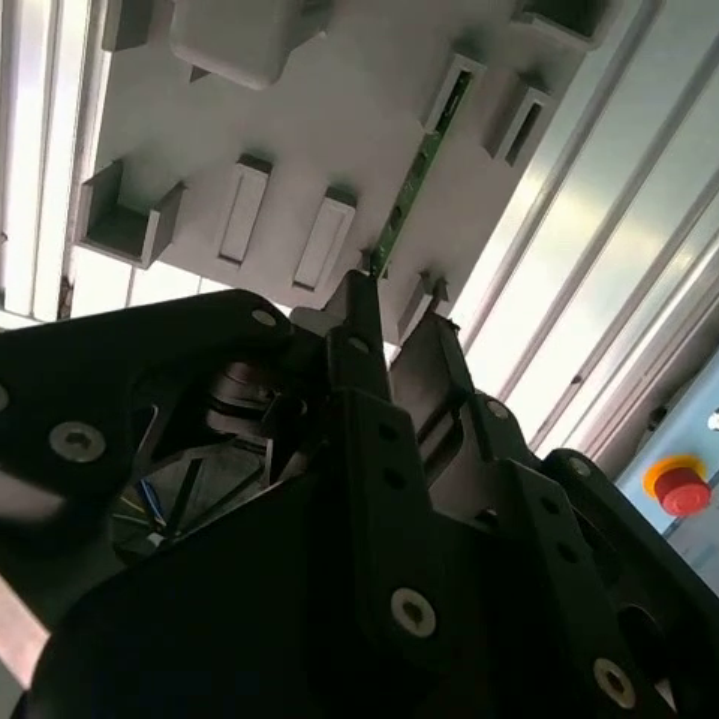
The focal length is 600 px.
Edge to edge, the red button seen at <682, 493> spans 2.8 cm.
